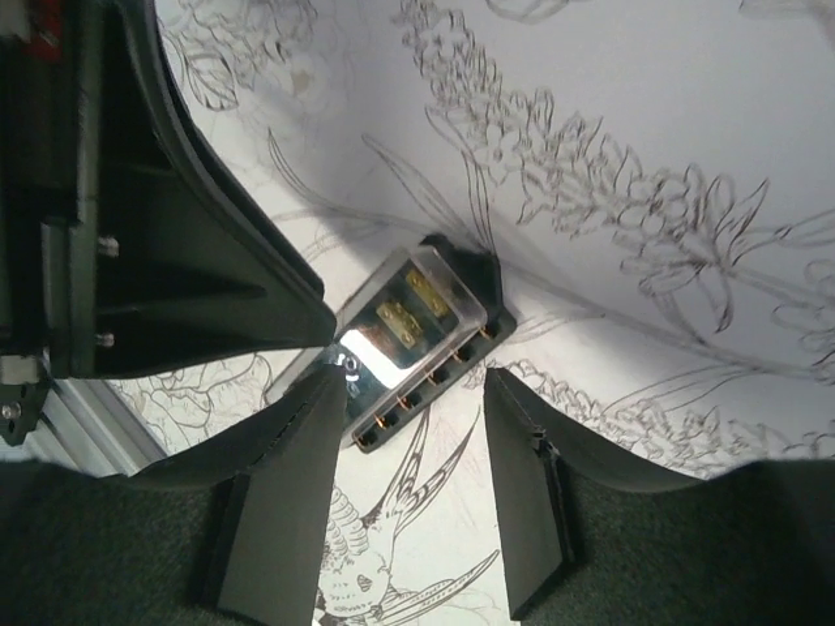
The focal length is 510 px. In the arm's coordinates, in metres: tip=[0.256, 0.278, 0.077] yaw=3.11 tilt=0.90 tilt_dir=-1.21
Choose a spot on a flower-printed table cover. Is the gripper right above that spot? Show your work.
Flower-printed table cover: at (636, 150)
Going straight down, the gripper lands at: (475, 351)
Error right in the image ≈ 0.057 m
Error up in the image ≈ 0.074 m
Image right, in the arm's axes = (cos(yaw), sin(yaw)) = (cos(3.11), sin(3.11)) = (-1.000, 0.032)
Image up, in the arm's axes = (-sin(yaw), cos(yaw)) = (-0.032, -1.000)
Move = error right × image right + error up × image up = 0.057 × (-1.000, 0.032) + 0.074 × (-0.032, -1.000) = (-0.059, -0.072) m
New position = tip + move = (0.256, 0.278) + (-0.059, -0.072) = (0.197, 0.206) m
Distance to move = √((-0.059)² + (-0.072)²) = 0.093 m
Lined up (within 0.02 m)? 0.093 ≥ 0.02, so no
